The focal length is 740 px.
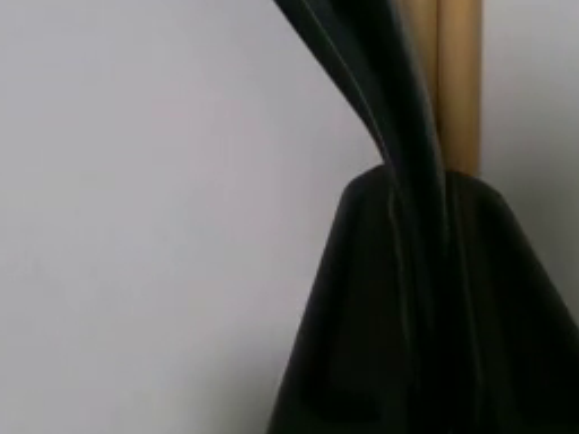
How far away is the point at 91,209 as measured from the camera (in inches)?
5.97

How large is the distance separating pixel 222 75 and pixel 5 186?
0.158ft

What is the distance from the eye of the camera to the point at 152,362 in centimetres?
14.9

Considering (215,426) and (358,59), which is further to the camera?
(215,426)

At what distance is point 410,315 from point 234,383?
6.6 centimetres

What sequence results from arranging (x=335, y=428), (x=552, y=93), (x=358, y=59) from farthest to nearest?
(x=552, y=93)
(x=358, y=59)
(x=335, y=428)

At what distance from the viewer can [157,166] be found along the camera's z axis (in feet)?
0.496

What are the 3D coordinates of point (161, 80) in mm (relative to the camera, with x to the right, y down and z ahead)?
(-25, -28, 152)

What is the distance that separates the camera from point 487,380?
8.0cm

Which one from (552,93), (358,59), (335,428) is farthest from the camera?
(552,93)

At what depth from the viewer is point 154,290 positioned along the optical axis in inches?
5.90

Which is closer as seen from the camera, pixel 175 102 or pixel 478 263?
pixel 478 263

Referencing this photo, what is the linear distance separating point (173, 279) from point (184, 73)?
41 millimetres

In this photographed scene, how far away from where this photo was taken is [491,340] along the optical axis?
84mm

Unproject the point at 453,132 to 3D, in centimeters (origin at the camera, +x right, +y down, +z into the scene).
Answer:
(3.1, -1.6, 13.7)

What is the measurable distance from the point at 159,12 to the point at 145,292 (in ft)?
0.185

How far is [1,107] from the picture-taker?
154mm

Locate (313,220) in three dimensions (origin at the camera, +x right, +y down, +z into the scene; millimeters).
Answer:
(5, 1, 148)

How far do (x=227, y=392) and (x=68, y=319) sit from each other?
34mm

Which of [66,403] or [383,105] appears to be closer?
[383,105]

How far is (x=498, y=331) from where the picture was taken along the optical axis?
0.281 feet

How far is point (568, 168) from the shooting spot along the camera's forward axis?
0.143 meters

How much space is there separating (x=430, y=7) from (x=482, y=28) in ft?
0.042
